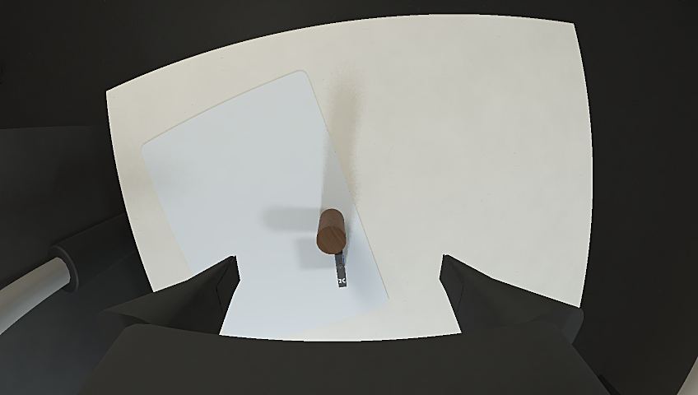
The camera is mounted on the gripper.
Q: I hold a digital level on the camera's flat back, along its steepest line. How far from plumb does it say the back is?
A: 78 degrees
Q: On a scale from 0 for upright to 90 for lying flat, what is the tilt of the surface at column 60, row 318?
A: 0 degrees
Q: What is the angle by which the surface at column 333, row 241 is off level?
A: 0 degrees
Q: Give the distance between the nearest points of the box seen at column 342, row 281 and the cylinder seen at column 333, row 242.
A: 0.8 cm
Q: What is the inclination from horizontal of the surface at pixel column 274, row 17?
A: 0 degrees
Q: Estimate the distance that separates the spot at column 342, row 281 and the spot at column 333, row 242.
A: 5.7 cm
